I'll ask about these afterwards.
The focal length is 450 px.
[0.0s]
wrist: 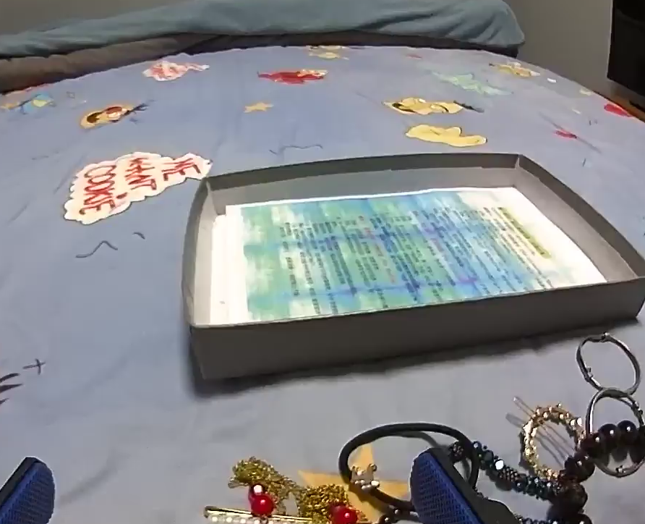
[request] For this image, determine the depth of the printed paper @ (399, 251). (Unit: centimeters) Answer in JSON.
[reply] {"answer_cm": 31.2}
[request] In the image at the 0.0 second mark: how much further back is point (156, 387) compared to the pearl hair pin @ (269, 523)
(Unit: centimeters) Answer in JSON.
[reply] {"answer_cm": 6.2}
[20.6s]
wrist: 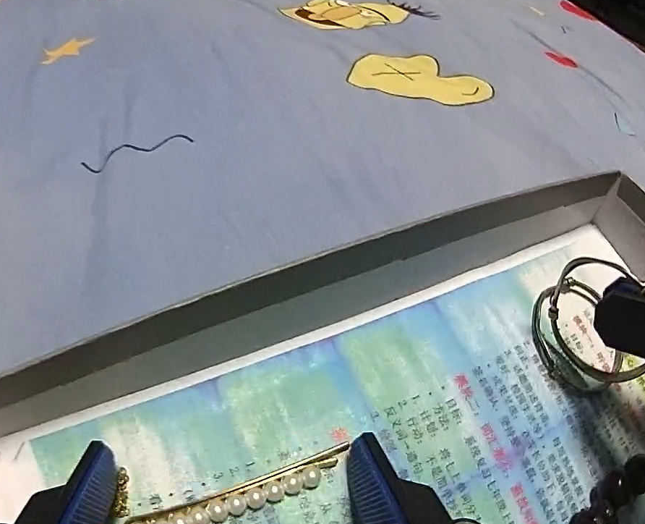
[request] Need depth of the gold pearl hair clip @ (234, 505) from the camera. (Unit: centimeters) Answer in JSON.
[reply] {"answer_cm": 10.7}
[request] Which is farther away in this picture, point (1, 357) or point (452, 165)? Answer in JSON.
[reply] {"answer": "point (452, 165)"}
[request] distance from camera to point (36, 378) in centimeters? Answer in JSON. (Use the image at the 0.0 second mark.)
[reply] {"answer_cm": 21.3}
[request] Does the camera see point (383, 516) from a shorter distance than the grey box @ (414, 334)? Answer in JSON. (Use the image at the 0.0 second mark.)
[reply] {"answer": true}
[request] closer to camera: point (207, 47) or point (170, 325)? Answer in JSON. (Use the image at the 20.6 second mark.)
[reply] {"answer": "point (170, 325)"}
